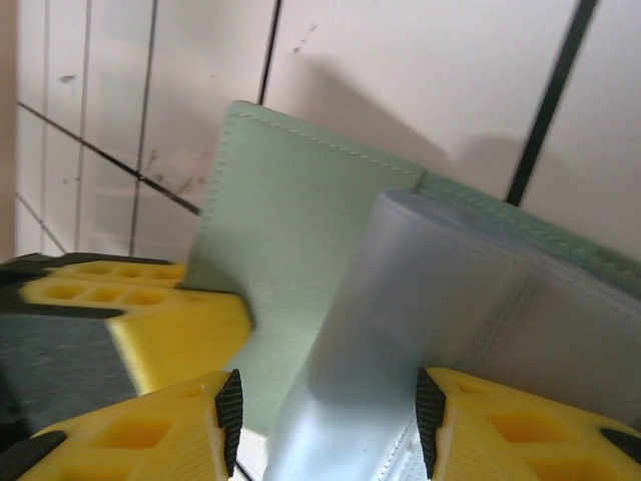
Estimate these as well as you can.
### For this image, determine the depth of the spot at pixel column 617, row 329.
The depth is 73 mm.

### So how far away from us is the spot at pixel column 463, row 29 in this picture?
Roughly 98 mm from the viewpoint.

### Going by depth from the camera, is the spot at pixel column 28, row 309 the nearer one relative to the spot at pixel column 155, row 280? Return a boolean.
true

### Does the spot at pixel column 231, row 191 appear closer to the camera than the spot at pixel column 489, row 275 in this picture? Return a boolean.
false

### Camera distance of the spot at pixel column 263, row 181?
Looks like 112 mm.

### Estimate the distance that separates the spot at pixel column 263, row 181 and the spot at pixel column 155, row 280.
Around 53 mm.

